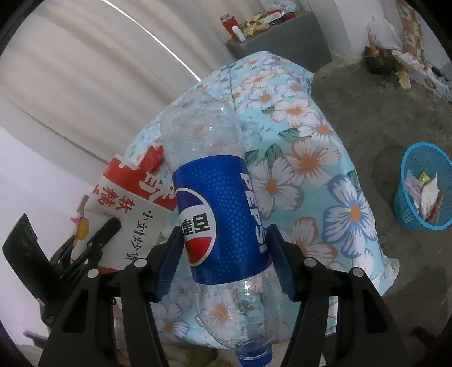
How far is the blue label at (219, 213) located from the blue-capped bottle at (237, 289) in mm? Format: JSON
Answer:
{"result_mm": 49}
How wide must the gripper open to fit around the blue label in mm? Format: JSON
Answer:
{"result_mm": 50}
